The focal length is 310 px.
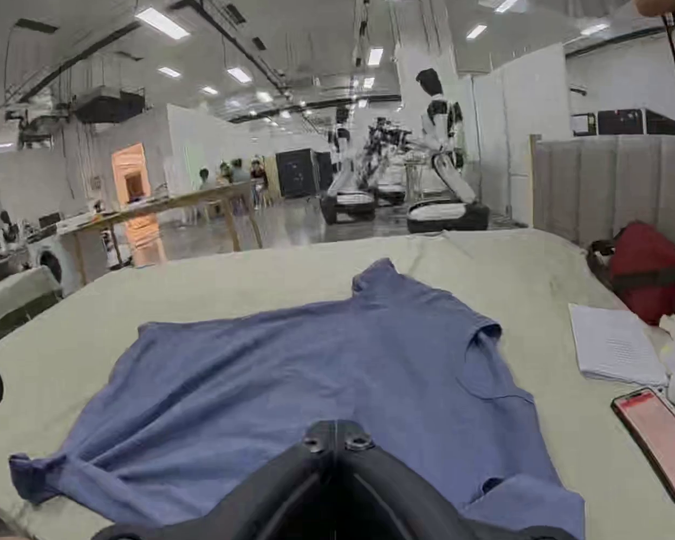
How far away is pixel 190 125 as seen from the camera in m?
6.577

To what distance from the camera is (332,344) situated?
1.554ft

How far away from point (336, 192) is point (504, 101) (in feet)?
7.966

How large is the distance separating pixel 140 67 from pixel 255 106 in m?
3.334

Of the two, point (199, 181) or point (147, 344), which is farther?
point (199, 181)

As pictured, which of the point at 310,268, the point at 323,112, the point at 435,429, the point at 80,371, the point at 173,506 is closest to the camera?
the point at 173,506

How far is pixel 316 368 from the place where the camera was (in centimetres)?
41.8

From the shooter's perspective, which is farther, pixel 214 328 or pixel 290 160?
pixel 290 160

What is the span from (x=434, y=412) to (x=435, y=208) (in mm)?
2415

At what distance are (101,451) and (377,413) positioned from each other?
1.175 ft

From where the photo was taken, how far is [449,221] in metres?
2.408

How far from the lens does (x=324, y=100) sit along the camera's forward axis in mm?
7465

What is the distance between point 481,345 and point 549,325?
151 millimetres

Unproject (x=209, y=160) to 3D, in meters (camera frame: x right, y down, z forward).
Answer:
(-3.217, -2.825, 7.080)

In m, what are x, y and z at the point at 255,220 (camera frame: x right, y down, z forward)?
(-0.713, -0.436, 2.606)

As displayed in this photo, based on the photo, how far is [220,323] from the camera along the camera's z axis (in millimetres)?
585

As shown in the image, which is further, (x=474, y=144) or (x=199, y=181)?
(x=199, y=181)

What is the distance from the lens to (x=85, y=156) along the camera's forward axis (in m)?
5.751

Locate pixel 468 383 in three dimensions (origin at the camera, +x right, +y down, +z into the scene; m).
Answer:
(0.162, 0.137, 0.339)

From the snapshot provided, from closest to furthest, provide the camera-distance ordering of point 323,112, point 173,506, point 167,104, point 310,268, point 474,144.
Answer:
point 173,506
point 310,268
point 474,144
point 167,104
point 323,112

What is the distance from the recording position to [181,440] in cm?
29.2

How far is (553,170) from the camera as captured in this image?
856 mm

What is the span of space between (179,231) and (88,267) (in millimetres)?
4367
